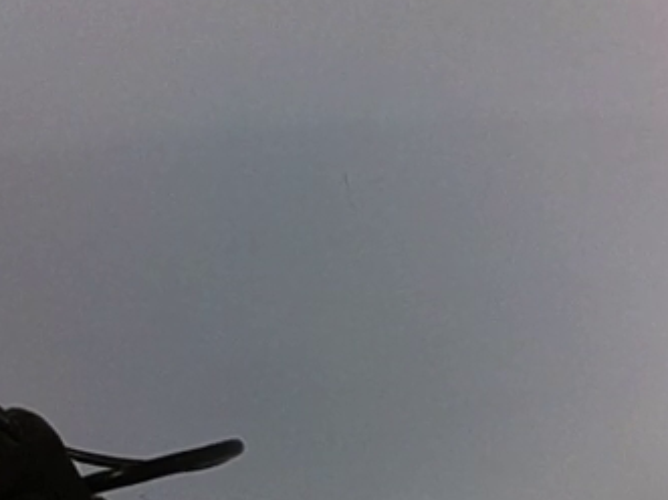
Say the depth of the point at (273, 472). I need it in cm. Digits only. 49.8
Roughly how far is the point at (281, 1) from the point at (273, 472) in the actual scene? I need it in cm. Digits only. 33.4
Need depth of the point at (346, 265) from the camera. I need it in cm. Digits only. 48.7
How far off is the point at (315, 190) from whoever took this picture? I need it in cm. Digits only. 46.8
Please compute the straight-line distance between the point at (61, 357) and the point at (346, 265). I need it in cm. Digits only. 20.5
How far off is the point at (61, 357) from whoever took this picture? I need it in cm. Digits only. 42.7
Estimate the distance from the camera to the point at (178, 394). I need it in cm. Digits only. 46.0
